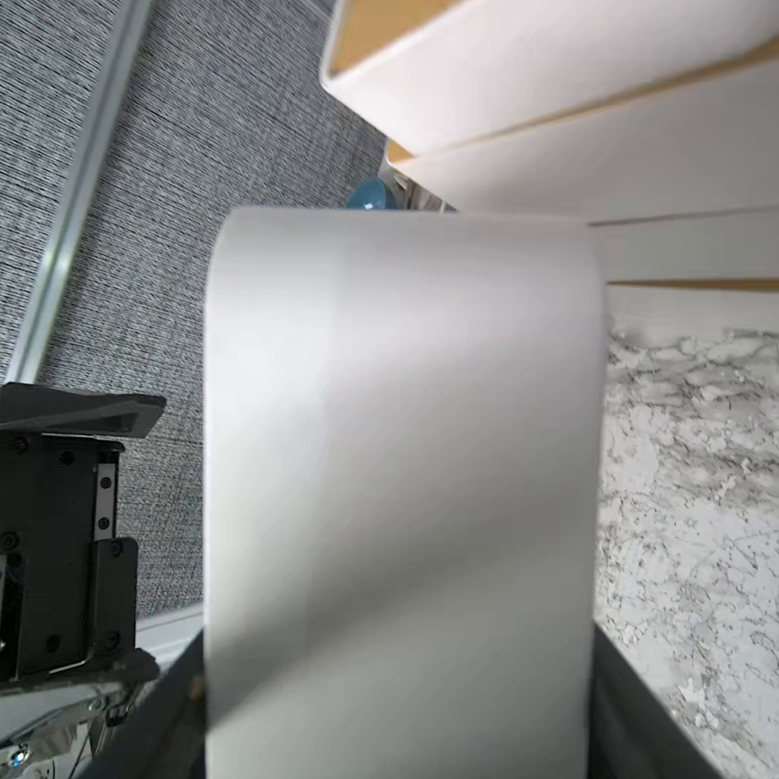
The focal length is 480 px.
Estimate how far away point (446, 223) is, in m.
0.076
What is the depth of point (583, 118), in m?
0.193
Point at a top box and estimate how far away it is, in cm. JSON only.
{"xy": [481, 38], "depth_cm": 17.1}
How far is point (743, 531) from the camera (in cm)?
35.4
